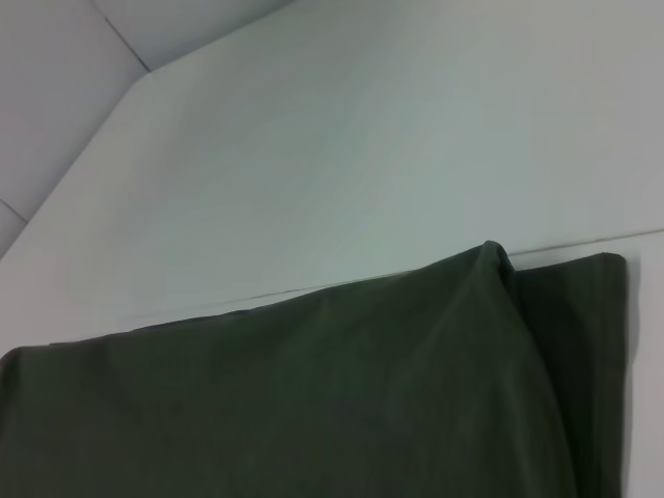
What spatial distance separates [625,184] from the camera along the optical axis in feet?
1.209

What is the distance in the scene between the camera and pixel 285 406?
0.394 m

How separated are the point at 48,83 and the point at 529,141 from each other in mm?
841

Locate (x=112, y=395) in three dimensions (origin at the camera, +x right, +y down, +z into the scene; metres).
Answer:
(-0.181, 0.116, 0.509)

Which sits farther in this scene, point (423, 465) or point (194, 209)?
point (194, 209)

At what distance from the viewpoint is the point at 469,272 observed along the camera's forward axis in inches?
14.47

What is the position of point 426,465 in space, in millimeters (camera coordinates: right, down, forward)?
(44, 105, 309)

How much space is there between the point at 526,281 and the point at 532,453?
0.331 ft

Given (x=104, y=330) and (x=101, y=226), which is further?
(x=101, y=226)

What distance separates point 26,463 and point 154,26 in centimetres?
79.6

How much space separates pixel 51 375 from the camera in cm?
58.4

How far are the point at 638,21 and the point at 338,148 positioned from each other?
26.0 centimetres

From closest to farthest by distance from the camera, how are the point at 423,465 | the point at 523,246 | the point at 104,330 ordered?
1. the point at 423,465
2. the point at 523,246
3. the point at 104,330

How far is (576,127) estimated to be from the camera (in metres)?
0.425

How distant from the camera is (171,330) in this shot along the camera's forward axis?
527 mm

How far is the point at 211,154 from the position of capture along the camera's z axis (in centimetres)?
74.4

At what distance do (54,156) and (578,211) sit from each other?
873 millimetres

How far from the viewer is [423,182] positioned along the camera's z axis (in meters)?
0.476

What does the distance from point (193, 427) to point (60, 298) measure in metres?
0.347

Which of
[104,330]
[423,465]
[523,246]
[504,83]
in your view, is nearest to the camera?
[423,465]

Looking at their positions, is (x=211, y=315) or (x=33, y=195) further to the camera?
(x=33, y=195)

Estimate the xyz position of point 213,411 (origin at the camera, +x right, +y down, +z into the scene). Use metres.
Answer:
(-0.084, 0.109, 0.428)

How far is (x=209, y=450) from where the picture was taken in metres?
0.405
